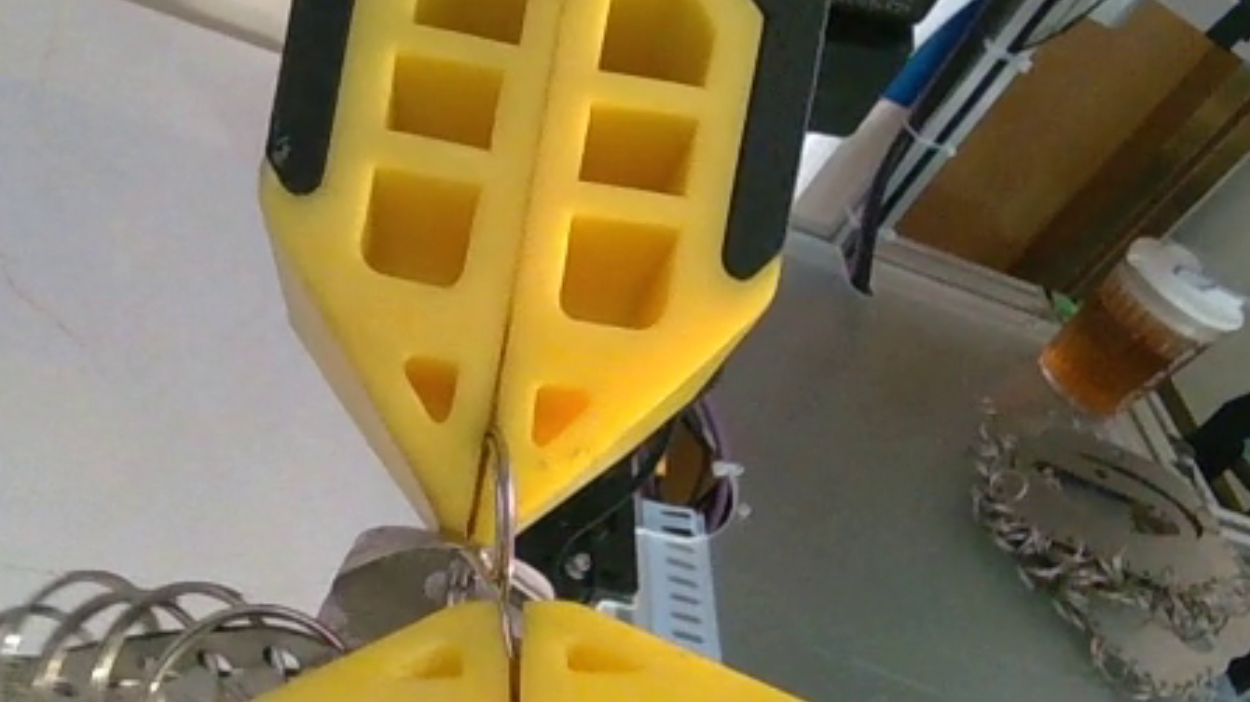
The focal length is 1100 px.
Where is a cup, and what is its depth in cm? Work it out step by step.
Location: (1156, 309)
Endpoints: (1079, 406), (1201, 268)
Apparent size = √((1201 - 1079)² + (406 - 268)²) = 184 px
Physical size ≈ 13.8 cm
Depth = focal length × physical size / apparent size = 1100 × 13.8 / 184 = 82.5 cm
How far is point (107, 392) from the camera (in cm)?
53.8
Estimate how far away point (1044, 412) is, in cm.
84.1
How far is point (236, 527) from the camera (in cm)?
51.1
